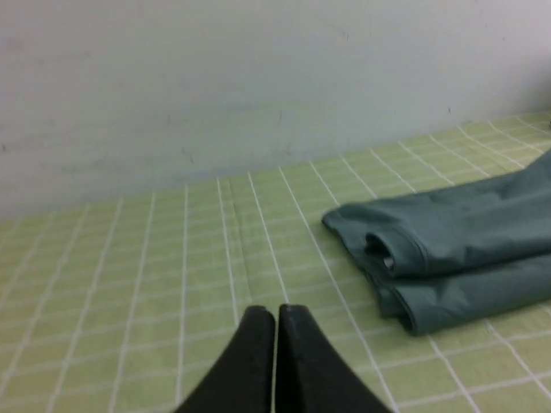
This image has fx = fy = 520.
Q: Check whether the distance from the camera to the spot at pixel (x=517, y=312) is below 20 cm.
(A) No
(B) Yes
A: (A)
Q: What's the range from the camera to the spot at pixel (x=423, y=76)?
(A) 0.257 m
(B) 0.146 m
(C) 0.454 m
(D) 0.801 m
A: (D)
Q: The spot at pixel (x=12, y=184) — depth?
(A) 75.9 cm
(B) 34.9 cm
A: (A)
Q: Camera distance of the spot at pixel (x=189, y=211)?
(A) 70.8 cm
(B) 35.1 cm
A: (A)
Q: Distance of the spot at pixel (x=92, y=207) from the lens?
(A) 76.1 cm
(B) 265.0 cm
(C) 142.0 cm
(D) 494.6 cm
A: (A)
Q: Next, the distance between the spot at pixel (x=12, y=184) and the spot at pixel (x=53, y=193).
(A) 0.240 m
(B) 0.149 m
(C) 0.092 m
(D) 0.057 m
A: (D)
